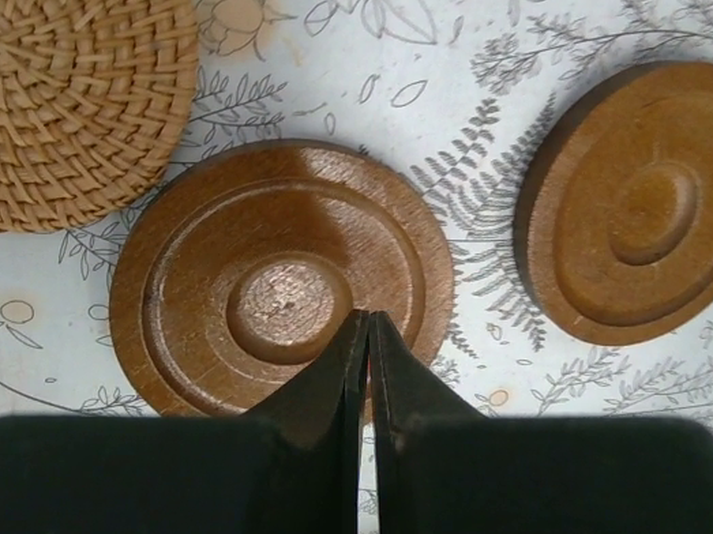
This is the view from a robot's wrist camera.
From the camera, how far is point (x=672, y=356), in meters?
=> 0.236 m
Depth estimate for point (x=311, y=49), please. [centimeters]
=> 15.0 cm
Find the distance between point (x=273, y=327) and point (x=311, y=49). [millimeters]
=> 87 mm
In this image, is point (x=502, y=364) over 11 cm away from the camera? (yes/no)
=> yes
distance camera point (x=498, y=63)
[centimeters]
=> 16.3 cm
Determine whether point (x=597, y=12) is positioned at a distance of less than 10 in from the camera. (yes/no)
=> yes
